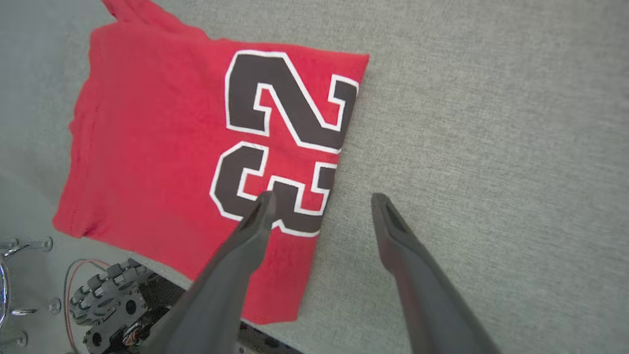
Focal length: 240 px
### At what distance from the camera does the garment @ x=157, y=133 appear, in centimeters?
15.9 centimeters

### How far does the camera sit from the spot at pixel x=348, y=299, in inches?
5.8 inches

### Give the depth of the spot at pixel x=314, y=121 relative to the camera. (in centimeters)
12.7 centimeters

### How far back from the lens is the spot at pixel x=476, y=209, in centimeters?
13.0 centimeters

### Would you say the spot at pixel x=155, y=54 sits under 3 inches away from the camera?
No

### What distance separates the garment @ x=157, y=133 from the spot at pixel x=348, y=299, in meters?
0.163 meters

